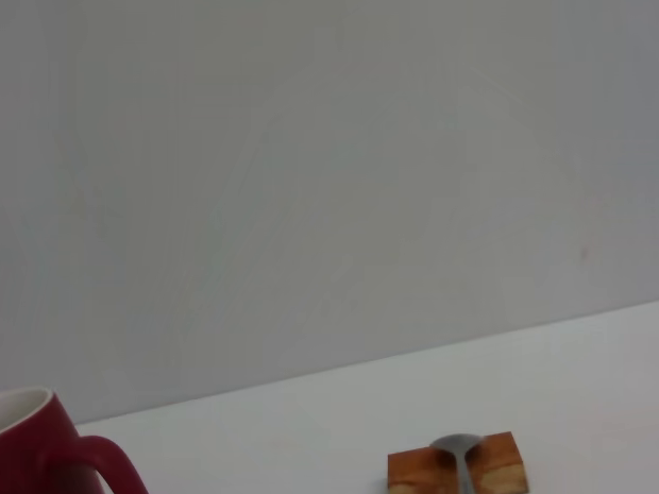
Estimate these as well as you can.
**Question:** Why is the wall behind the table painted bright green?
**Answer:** The wall isn't bright green; it's a plain grey.

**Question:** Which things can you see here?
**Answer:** A red mug, an orange-brown block, a metal spoon-like utensil, a white surface and a wall

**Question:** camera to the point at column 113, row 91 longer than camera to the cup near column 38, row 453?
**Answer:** yep

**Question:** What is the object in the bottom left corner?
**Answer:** A red mug

